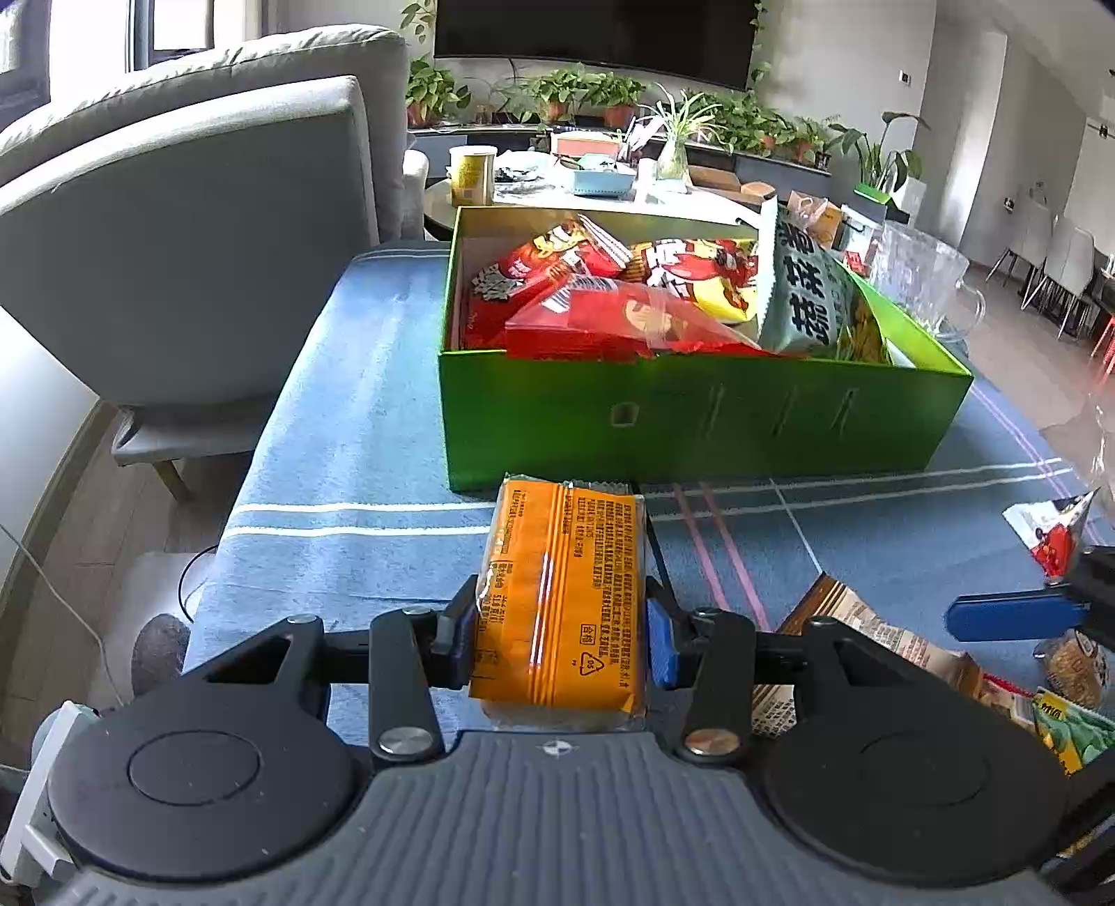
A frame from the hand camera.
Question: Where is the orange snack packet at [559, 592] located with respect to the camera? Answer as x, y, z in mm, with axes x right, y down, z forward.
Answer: (2, 30, 123)

